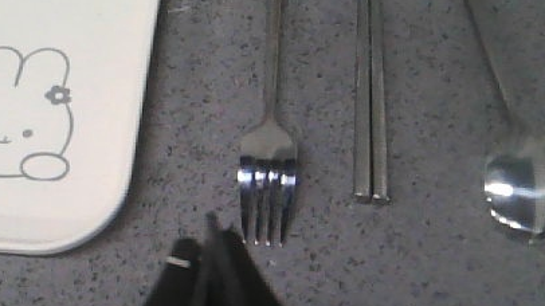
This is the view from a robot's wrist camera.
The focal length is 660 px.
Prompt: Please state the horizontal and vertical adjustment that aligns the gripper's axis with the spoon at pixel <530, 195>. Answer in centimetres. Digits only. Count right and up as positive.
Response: [13.2, -5.9]

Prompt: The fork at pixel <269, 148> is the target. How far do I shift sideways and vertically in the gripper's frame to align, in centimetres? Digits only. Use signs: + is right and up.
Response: [2.7, -4.6]

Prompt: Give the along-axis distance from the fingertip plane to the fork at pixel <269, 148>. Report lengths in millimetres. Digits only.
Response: 162

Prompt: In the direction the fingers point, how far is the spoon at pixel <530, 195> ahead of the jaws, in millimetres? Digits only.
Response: 146

